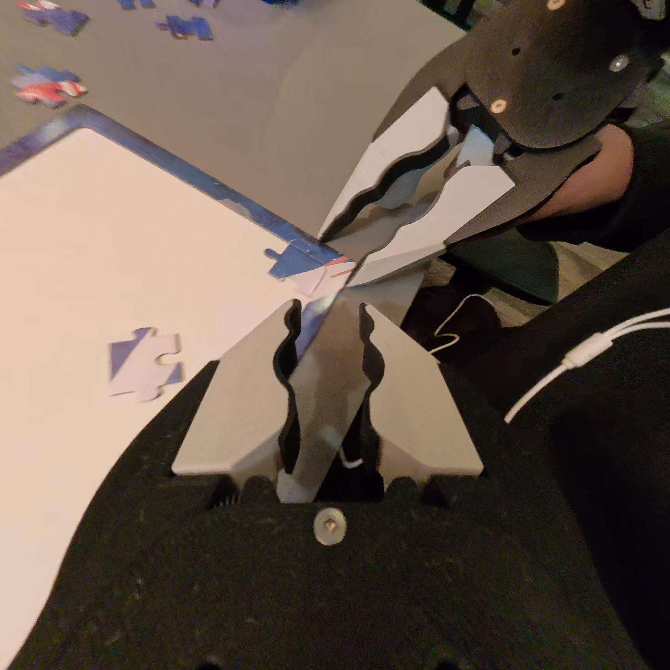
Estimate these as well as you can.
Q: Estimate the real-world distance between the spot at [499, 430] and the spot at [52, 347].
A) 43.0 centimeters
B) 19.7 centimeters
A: B
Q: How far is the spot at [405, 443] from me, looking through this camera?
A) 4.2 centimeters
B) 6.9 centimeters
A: B
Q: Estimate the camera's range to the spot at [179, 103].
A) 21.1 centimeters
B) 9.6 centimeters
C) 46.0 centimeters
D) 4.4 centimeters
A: A
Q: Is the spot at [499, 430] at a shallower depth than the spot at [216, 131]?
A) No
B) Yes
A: B
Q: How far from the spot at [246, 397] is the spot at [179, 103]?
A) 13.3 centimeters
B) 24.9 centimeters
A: B
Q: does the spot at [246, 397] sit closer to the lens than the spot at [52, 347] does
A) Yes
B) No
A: A
